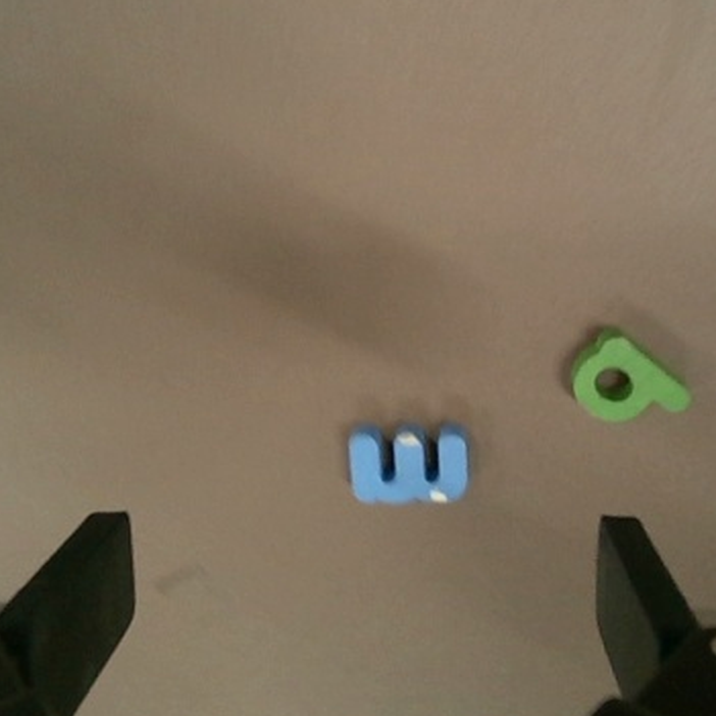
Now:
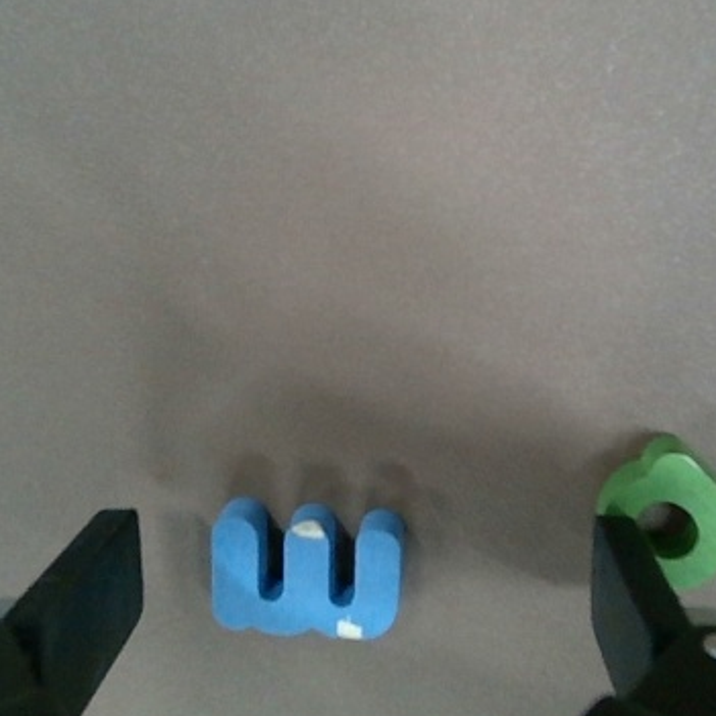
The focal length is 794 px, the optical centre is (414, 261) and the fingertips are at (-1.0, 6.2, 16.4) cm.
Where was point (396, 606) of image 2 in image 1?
[466, 480]
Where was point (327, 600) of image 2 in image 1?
[423, 479]
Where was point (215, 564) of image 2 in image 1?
[352, 464]
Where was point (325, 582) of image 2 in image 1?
[421, 468]
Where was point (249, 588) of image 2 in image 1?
[375, 476]
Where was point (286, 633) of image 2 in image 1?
[400, 502]
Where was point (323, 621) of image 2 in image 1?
[421, 492]
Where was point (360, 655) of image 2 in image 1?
[445, 511]
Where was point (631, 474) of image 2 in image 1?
[589, 353]
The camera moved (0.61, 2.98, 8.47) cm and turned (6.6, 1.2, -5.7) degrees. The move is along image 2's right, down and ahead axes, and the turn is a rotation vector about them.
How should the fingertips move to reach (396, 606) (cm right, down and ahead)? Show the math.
Same point in image 1: (466, 480)
Lens distortion: small
Without the rotation = (466, 480) rotated by (-6.6, -1.2, 5.7) degrees = (424, 585)
Disparity in x = 424 - 396 = 28 px
Pixels from centre = 424 - 414 = 10 px
Depth = (focal length * move right - pixels from centre * move ahead) / disparity = (794 * 0.61 - 10 * 8.47) / 28 = (484.34 - 84.7) / 28 = 399.64 / 28 = 14.3 cm
Right of the camera = (x - centre x) * depth / focal length = (396 - 414) * 14.3 / 794 = -0.3 cm
Down from the camera = (y - centre y) * depth / focal length = (606 - 261) * 14.3 / 794 = 6.2 cm
From the fingertips = (right, down, depth) - fingertips = (-0.3, 6.2, 14.3) - (-1.0, 6.2, 16.4) = (0.7, 0.0, -2.1) cm
Between the fingers? yes
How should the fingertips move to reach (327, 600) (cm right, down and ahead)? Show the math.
Same point in image 1: (423, 479)
Lens distortion: small
Without the rotation = (423, 479) rotated by (-6.6, -1.2, 5.7) degrees = (379, 580)
Disparity in x = 379 - 327 = 52 px
Pixels from centre = 379 - 414 = -35 px
Depth = (focal length * move right - pixels from centre * move ahead) / disparity = (794 * 0.61 - (-35) * 8.47) / 52 = (484.34 - (-296.45)) / 52 = 780.79 / 52 = 15.0 cm
Right of the camera = (x - centre x) * depth / focal length = (327 - 414) * 15.0 / 794 = -1.6 cm
Down from the camera = (y - centre y) * depth / focal length = (600 - 261) * 15.0 / 794 = 6.4 cm
From the fingertips = (right, down, depth) - fingertips = (-1.6, 6.4, 15.0) - (-1.0, 6.2, 16.4) = (-0.6, 0.2, -1.4) cm
Between the fingers? yes
